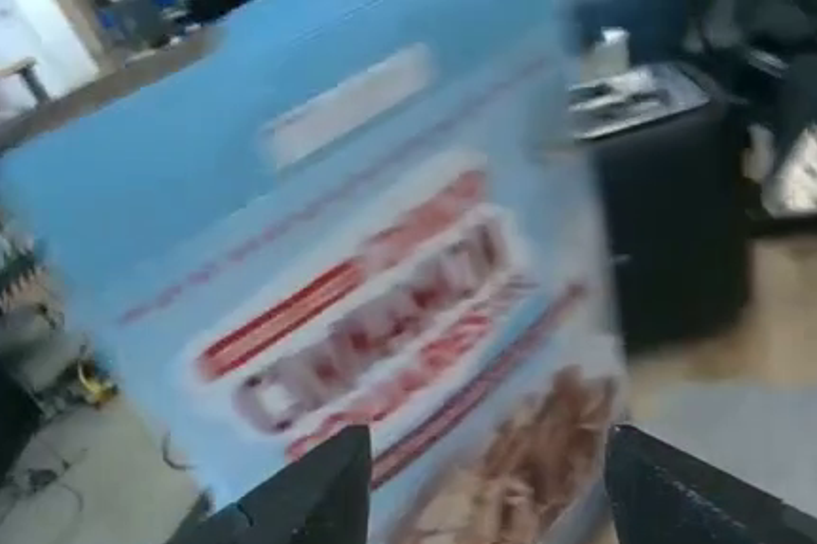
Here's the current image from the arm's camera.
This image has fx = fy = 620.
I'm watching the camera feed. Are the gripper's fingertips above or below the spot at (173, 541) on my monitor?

Above.

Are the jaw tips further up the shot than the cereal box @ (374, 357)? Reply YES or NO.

NO.

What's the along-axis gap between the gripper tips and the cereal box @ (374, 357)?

0.103 meters.

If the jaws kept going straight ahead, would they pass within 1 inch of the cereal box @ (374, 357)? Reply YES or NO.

NO.

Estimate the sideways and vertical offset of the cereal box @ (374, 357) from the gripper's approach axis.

Left 0.031 meters / down 0.022 meters.

